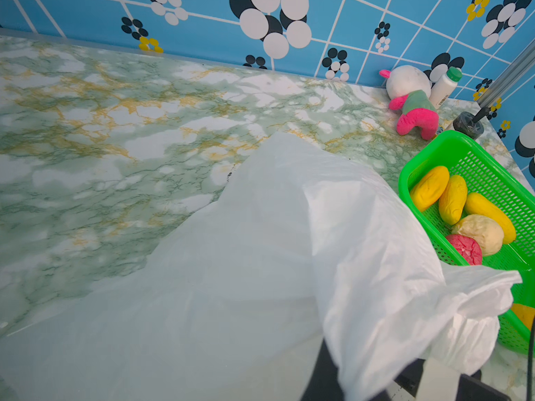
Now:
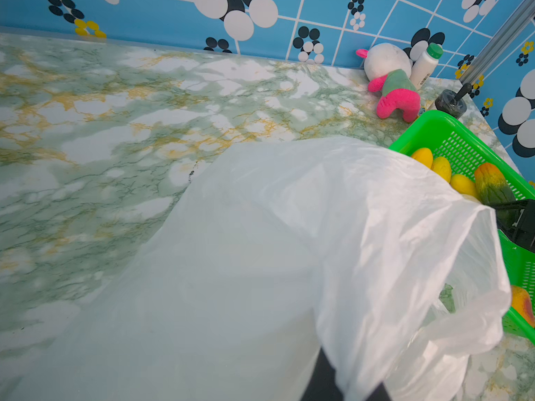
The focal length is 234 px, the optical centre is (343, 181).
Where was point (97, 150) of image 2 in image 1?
[153, 149]
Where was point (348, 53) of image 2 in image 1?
[372, 73]
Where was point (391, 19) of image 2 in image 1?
[413, 44]
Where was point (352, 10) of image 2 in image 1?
[378, 35]
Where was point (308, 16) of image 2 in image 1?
[337, 39]
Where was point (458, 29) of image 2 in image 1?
[478, 55]
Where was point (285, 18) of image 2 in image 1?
[317, 40]
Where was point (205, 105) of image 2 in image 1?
[243, 114]
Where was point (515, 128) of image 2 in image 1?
[532, 151]
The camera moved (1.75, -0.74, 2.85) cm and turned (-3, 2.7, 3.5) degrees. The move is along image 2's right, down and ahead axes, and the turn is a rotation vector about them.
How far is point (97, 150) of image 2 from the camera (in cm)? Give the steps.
Match in image 1: (153, 149)
Lens distortion: small
Corrected for the turn = (153, 149) rotated by (3, -2.7, -3.5) degrees = (130, 147)
Disparity in x = 130 - 97 = 33 px
Pixels from centre = 130 - 343 = -213 px
Depth = (focal length * move right - pixels from centre * move ahead) / disparity = (234 * 1.75 - (-213) * 2.85) / 33 = (409.5 - (-607.05)) / 33 = 1016.55 / 33 = 30.8 cm
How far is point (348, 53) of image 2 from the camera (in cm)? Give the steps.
Match in image 1: (372, 73)
Lens distortion: small, but non-square pixels can throw off triangulation
Depth ~ 59.0 cm
